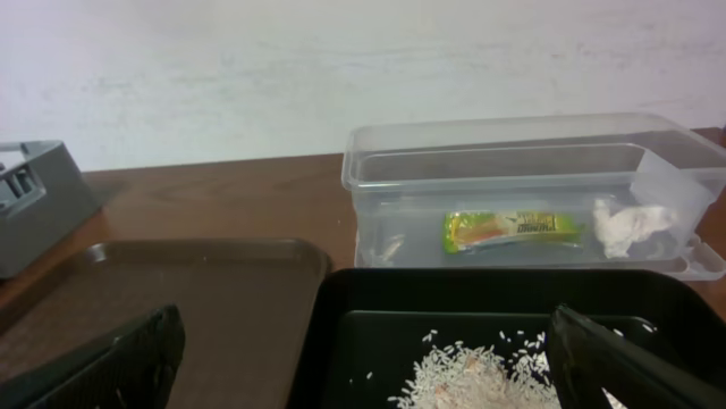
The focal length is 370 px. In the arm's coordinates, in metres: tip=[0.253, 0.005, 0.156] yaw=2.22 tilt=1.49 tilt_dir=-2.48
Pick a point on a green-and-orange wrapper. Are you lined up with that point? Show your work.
Green-and-orange wrapper: at (513, 228)
Going straight down, the gripper lands: below the image
Error right in the image ≈ 0.128 m
Error up in the image ≈ 0.224 m
Image right, in the arm's axes = (cos(yaw), sin(yaw)) = (cos(2.22), sin(2.22)) = (-0.605, 0.797)
Image up, in the arm's axes = (-sin(yaw), cos(yaw)) = (-0.797, -0.605)
Move = error right * image right + error up * image up = 0.128 * (-0.605, 0.797) + 0.224 * (-0.797, -0.605) = (-0.256, -0.034) m
Goal = tip + move = (0.253, 0.005) + (-0.256, -0.034) = (-0.003, -0.029) m
Distance to move = sqrt((-0.256)^2 + (-0.034)^2) = 0.258 m
Lined up (within 0.02 m)? 0.258 >= 0.02, so no
